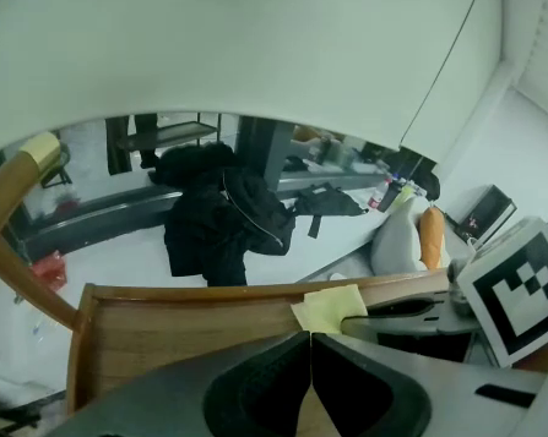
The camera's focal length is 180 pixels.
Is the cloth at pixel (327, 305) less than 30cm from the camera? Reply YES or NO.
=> YES
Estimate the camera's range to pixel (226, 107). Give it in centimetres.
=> About 40.1cm
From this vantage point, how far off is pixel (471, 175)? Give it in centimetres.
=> About 194.3cm
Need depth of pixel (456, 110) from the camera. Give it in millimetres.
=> About 1094mm
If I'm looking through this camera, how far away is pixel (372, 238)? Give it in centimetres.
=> About 121.1cm
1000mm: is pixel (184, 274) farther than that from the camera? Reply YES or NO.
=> NO
